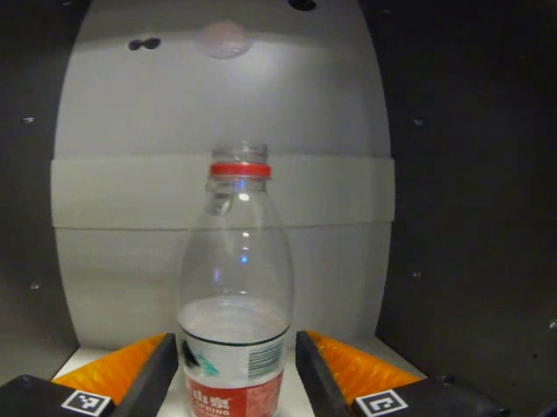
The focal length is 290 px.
What's the distance from my viewpoint to pixel (152,47)? Tell me briefly.
Answer: That's 23.1cm.
I need the depth offset of pixel (465,203) relative to the bottle at (236,295), please. Tell me briefly.
Answer: 6.4cm.
What's the camera's distance to pixel (362,222)? Tell me briefly.
Answer: The depth is 28.3cm.
Is it the case that pixel (363,62) lies farther from the camera than pixel (217,61)? Reply YES or NO.
Answer: YES.
The bottle at (236,295) to pixel (217,61), how far? Tell me briefly.
Answer: Around 25.5cm, point to point.
Depth to pixel (403,115), please. Tell me briefly.
Answer: Estimated at 26.0cm.
What's the distance from my viewpoint to pixel (160,308)? Tell me briefly.
Answer: Depth: 25.1cm.
